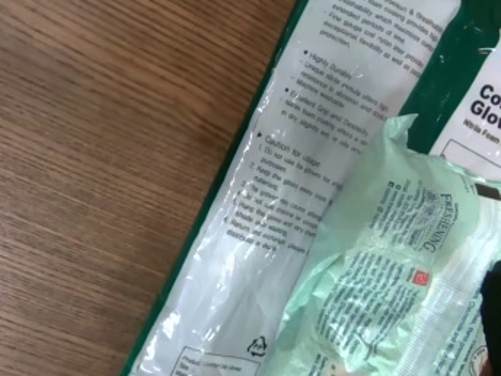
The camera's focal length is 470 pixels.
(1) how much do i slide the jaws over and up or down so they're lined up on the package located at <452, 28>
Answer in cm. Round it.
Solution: right: 8; up: 3
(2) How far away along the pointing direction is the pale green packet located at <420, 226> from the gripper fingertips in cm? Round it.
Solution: 5
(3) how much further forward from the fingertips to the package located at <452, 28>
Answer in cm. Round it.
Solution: 11
